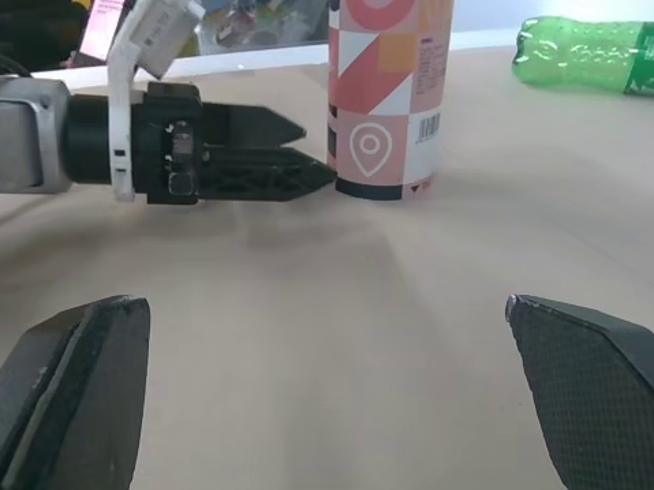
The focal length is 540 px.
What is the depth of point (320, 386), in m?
0.203
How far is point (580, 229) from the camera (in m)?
0.294
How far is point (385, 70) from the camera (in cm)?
28.7
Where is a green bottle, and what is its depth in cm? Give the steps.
Location: (630, 59)
Endpoints: (613, 90), (617, 22)
Size in the image = √((617 - 613)² + (90 - 22)²) = 68 px
True size ≈ 6.3 cm
Depth = focal length · true size / size in the image = 540 · 6.3 / 68 = 50.0 cm
